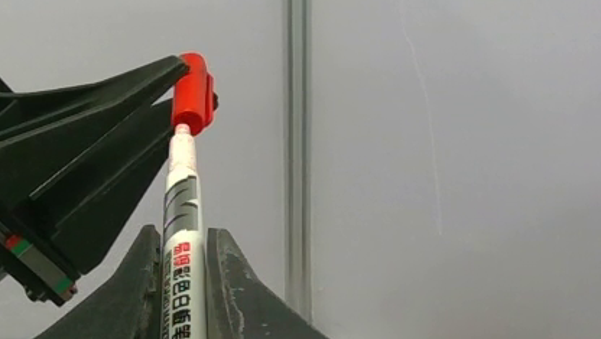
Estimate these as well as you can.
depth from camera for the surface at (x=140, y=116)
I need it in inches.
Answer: 8.4 in
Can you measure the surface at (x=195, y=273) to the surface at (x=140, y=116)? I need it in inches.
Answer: 4.1 in
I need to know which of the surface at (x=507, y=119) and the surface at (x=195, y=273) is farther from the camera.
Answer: the surface at (x=507, y=119)
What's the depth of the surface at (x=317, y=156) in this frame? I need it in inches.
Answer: 38.1 in
